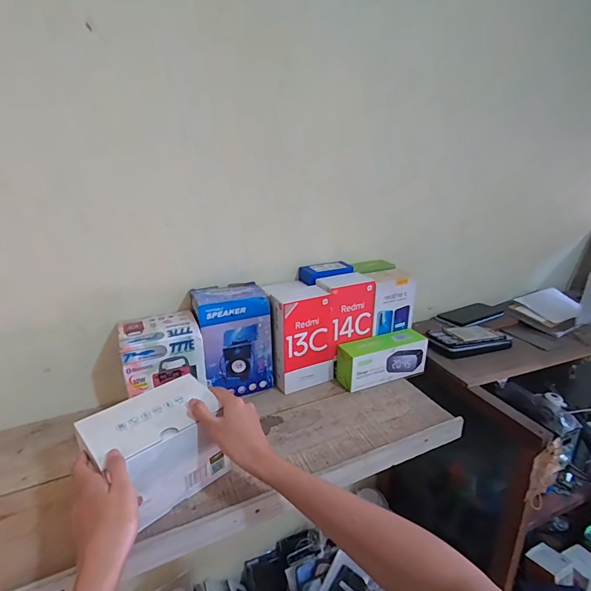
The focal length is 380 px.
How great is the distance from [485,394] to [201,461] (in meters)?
0.481

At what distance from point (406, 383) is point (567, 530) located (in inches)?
32.12

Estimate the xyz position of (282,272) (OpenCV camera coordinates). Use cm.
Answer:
(-2.4, -4.3, 70.9)

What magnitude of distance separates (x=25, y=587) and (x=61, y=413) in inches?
11.52

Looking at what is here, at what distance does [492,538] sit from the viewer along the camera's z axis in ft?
2.326

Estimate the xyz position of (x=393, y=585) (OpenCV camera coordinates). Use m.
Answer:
(0.086, 0.253, 0.331)

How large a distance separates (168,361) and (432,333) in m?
0.523

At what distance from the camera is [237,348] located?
630 millimetres

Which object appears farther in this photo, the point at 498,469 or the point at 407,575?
the point at 498,469

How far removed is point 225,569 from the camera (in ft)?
2.884

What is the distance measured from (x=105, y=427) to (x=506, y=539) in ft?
2.326

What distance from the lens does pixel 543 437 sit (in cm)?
55.8

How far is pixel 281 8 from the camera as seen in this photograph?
0.708m

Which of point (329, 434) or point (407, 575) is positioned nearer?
point (407, 575)

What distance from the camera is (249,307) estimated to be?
611mm

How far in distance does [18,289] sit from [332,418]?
508mm

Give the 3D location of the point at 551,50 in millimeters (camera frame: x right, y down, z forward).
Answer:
(608, -581, 900)

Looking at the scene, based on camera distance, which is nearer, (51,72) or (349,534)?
(349,534)

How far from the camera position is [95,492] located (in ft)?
1.131

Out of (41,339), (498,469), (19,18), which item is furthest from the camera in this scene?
(498,469)

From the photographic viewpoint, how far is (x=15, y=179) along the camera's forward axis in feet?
1.674

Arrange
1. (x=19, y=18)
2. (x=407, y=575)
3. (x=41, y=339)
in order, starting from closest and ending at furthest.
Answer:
(x=407, y=575) → (x=19, y=18) → (x=41, y=339)

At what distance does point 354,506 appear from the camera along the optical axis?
0.368 m
